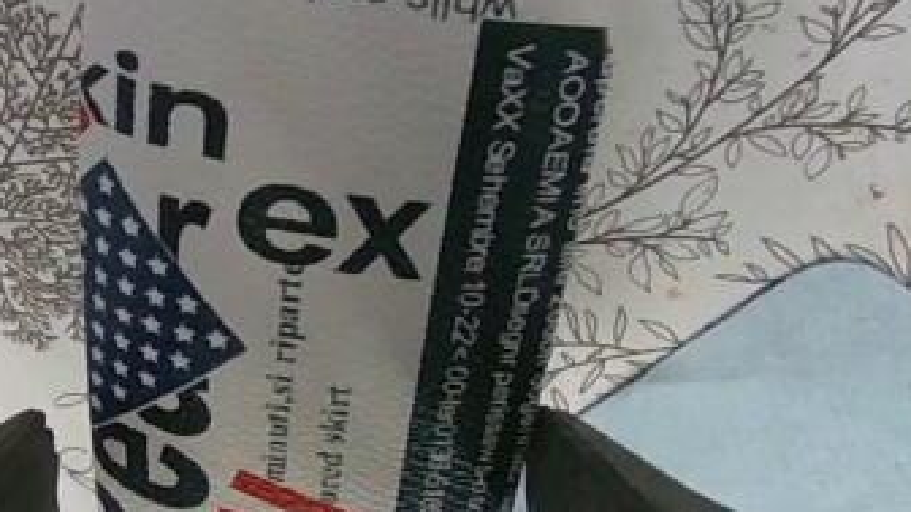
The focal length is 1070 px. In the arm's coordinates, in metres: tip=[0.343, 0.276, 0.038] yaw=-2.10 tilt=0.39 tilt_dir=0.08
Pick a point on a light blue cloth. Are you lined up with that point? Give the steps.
Light blue cloth: at (833, 415)
Spot straight below the gripper: (285, 444)
Gap right in the picture ≈ 0.080 m
Gap up in the picture ≈ -0.006 m (as if seen from straight overhead; perspective puts the point's pixel above the landing spot)
Picture right, in the arm's axes = (cos(yaw), sin(yaw)) = (cos(-2.10), sin(-2.10)) = (-0.505, -0.863)
Picture up, in the arm's axes = (-sin(yaw), cos(yaw)) = (0.863, -0.505)
Move = gap right × picture right + gap up × picture up = 0.080 × (-0.505, -0.863) + (-0.006) × (0.863, -0.505) = (-0.046, -0.066) m
Target = tip + move = (0.343, 0.276) + (-0.046, -0.066) = (0.297, 0.210) m
Length of the move = √((-0.046)² + (-0.066)²) = 0.080 m
Lined up (within 0.02 m)? 0.080 ≥ 0.02, so no
